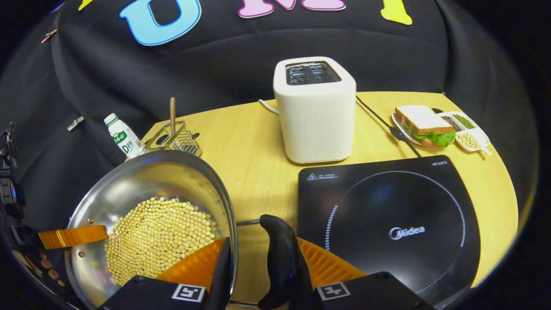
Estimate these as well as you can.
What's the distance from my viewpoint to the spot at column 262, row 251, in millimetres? It's 230 mm away.
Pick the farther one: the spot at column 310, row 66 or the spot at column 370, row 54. The spot at column 370, row 54 is the farther one.
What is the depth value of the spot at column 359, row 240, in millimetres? Looks like 191 mm.
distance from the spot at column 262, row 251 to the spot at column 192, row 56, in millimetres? I'd say 719 mm.
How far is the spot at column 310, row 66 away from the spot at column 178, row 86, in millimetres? roughly 551 mm
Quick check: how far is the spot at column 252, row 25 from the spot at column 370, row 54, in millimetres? I'd say 462 mm.
